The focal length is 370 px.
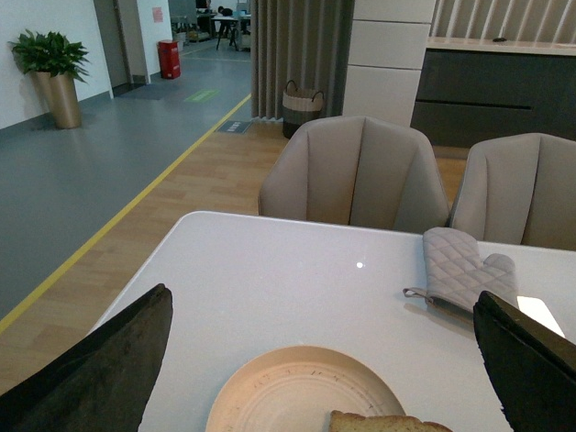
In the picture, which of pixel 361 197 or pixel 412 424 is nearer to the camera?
pixel 412 424

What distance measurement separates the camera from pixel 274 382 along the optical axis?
0.459 m

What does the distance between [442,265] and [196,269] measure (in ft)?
1.445

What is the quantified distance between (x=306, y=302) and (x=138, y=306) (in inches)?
20.99

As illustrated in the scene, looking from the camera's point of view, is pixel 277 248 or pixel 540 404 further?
pixel 277 248

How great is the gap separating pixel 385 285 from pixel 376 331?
0.113 metres

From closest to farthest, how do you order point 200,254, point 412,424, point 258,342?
point 412,424, point 258,342, point 200,254

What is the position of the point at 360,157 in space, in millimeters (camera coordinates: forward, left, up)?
(913, -181, 146)

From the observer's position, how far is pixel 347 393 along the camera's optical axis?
452mm

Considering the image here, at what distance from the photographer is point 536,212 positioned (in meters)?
0.889

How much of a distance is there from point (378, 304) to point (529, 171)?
570mm

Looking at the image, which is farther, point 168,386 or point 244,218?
point 244,218

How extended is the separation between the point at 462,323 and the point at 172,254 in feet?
1.719

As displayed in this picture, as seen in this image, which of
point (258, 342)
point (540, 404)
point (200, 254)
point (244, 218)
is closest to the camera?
point (540, 404)

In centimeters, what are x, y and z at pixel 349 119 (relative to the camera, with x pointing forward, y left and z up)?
(89.8, -15.1, 23.5)

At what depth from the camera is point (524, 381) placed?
80 millimetres

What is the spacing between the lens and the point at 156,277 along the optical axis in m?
0.647

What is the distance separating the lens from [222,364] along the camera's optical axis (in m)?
0.491

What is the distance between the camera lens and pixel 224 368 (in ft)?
1.591

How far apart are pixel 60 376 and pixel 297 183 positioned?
846 mm

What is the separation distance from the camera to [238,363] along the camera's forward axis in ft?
1.617

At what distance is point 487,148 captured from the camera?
0.868 meters

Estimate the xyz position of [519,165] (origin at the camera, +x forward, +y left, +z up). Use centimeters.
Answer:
(86.8, -55.2, 12.0)
